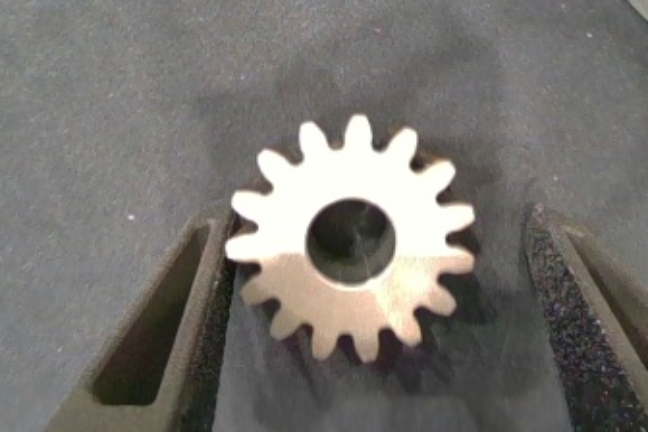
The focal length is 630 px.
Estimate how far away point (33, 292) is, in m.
0.13
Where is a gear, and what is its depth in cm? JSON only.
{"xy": [346, 247], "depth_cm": 12.7}
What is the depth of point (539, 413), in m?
0.14
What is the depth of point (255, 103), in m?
0.13
